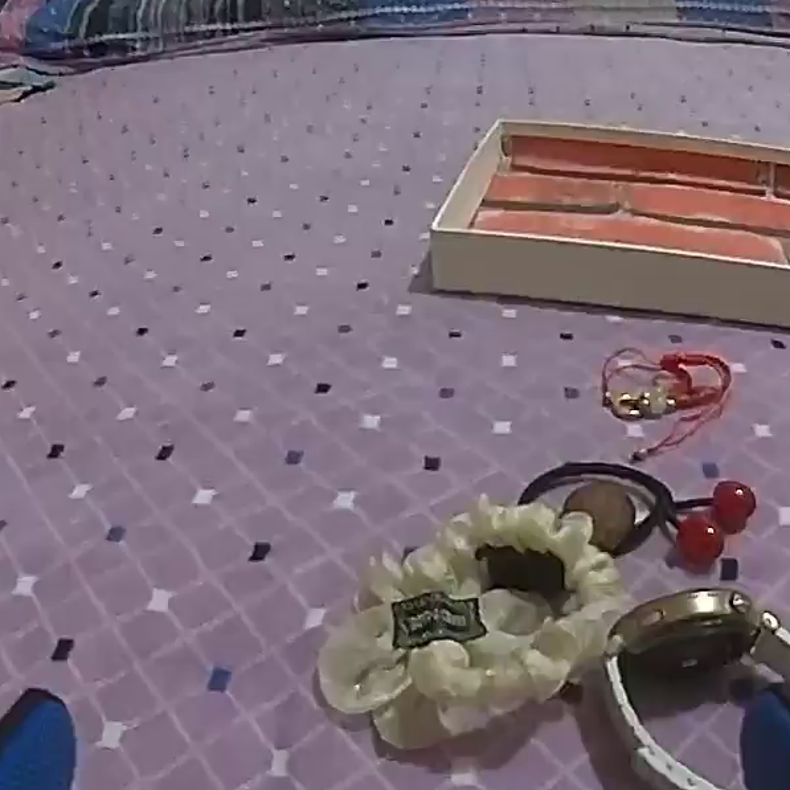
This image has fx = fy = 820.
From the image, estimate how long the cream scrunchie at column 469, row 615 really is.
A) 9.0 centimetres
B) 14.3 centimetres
A)
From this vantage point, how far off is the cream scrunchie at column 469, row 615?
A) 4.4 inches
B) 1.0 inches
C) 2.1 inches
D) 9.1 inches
D)
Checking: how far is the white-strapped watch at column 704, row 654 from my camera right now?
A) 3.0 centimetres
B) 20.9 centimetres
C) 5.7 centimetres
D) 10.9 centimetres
B)
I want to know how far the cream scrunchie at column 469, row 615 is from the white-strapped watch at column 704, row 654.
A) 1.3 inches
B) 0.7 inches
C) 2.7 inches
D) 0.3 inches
C)
